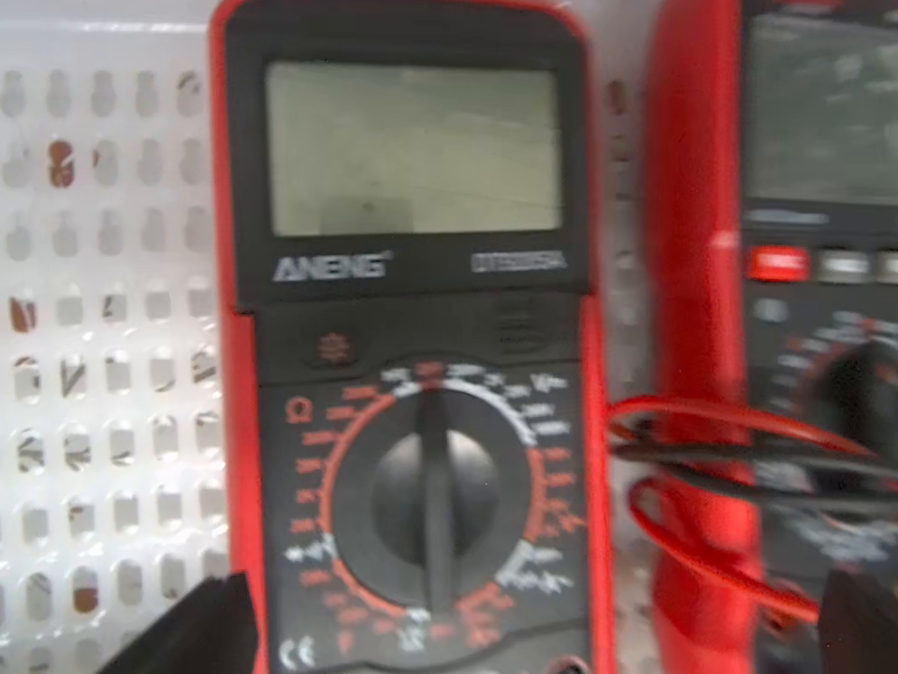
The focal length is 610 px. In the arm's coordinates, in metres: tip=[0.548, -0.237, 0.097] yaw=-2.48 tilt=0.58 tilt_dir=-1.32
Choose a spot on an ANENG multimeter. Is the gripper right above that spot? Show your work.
ANENG multimeter: pixel (412, 382)
Where the gripper would land: (483, 524)
Error right in the image ≈ -0.016 m
Error up in the image ≈ 0.029 m
Image right, in the arm's axes = (cos(yaw), sin(yaw)) = (cos(-2.48), sin(-2.48)) = (-0.789, -0.614)
Image up, in the arm's axes = (-sin(yaw), cos(yaw)) = (0.614, -0.789)
Move = error right × image right + error up × image up = -0.016 × (-0.789, -0.614) + 0.029 × (0.614, -0.789) = (0.030, -0.013) m
Goal = tip + move = (0.548, -0.237) + (0.030, -0.013) = (0.578, -0.250) m
Length of the move = √(0.030² + (-0.013)²) = 0.033 m
Lined up (within 0.02 m)? 0.033 ≥ 0.02, so no
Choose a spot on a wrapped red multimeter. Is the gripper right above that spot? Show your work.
Wrapped red multimeter: pixel (852, 285)
Where the gripper would land: (483, 524)
Error right in the image ≈ 0.077 m
Error up in the image ≈ 0.049 m
Image right, in the arm's axes = (cos(yaw), sin(yaw)) = (cos(-2.48), sin(-2.48)) = (-0.789, -0.614)
Image up, in the arm's axes = (-sin(yaw), cos(yaw)) = (0.614, -0.789)
Move = error right × image right + error up × image up = 0.077 × (-0.789, -0.614) + 0.049 × (0.614, -0.789) = (-0.031, -0.086) m
Goal = tip + move = (0.548, -0.237) + (-0.031, -0.086) = (0.517, -0.323) m
Length of the move = √((-0.031)² + (-0.086)²) = 0.091 m
Lined up (within 0.02 m)? 0.091 ≥ 0.02, so no
